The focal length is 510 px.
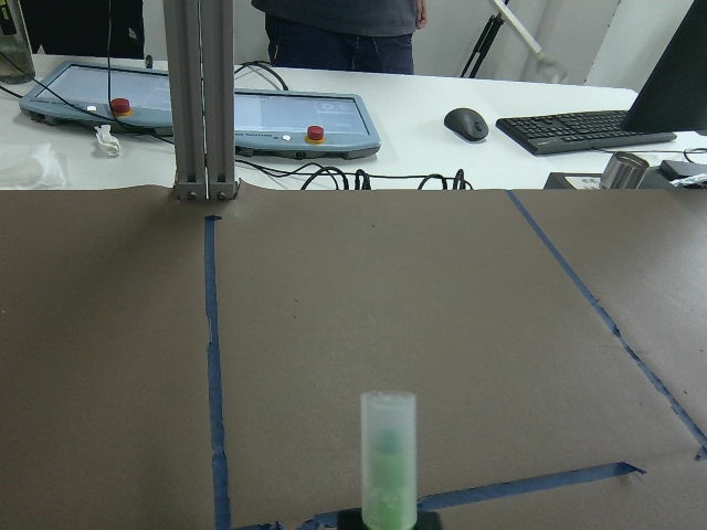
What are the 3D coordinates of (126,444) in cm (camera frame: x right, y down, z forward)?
(-16.0, 12.4, 36.0)

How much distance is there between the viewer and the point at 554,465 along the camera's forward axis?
15.59 inches

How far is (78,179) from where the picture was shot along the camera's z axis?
0.764 metres

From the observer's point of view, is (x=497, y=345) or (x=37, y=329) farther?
(x=497, y=345)

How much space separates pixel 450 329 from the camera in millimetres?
493

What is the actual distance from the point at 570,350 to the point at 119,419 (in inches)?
15.70

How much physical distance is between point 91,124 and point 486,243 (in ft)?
2.212

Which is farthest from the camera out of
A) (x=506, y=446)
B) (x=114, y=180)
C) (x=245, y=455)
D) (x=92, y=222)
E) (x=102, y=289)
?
(x=114, y=180)

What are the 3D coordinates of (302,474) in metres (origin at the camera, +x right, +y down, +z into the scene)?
(-0.037, 0.145, 0.362)

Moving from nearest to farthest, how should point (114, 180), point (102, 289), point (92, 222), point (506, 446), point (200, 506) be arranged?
point (200, 506) → point (506, 446) → point (102, 289) → point (92, 222) → point (114, 180)

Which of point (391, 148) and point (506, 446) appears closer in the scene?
point (506, 446)

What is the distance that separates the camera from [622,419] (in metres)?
0.440

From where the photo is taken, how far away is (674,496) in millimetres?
390

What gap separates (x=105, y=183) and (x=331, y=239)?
406 mm

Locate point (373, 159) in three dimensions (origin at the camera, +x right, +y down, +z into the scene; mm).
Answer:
(36, -198, 938)

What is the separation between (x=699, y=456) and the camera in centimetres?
42.1

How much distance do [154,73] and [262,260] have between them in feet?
2.249

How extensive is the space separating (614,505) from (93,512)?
36.1cm

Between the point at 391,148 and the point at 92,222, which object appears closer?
the point at 92,222

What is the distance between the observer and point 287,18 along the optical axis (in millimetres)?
1203

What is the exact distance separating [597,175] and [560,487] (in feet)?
2.084

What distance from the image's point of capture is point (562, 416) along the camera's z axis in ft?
1.421

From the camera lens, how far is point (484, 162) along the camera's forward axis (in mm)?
992
